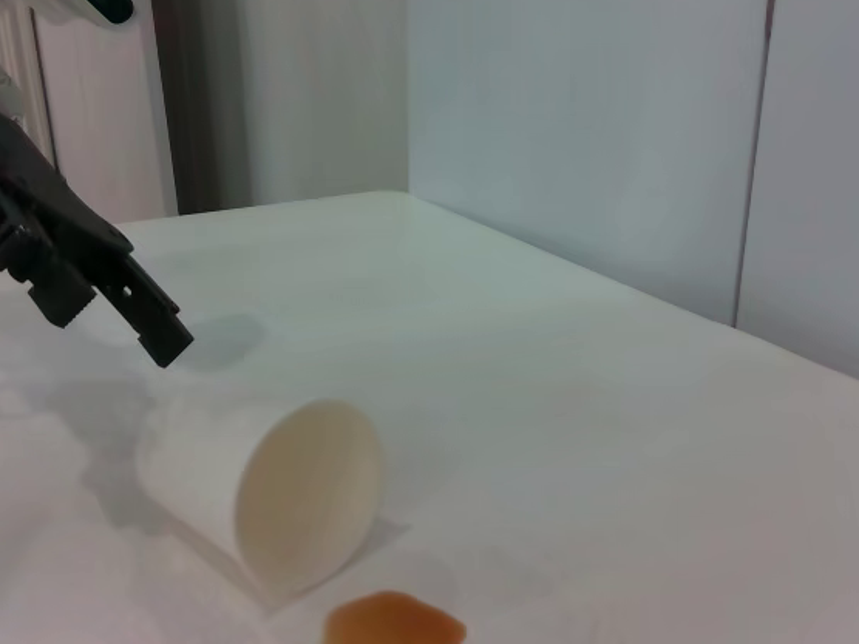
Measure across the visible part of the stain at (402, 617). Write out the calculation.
Physical size ≈ 4.3 cm
Opposite edges: (329, 617), (451, 617)
Size in the image = 451 - 329 = 122 px
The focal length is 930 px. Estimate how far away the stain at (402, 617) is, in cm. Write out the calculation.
Depth = focal length · physical size / size in the image = 930 · 4.3 / 122 = 32.8 cm
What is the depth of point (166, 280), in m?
0.680
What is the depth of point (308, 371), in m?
0.532
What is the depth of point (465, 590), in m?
0.349
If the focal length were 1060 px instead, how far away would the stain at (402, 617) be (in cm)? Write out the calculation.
Depth = focal length · physical size / size in the image = 1060 · 4.3 / 122 = 37.4 cm
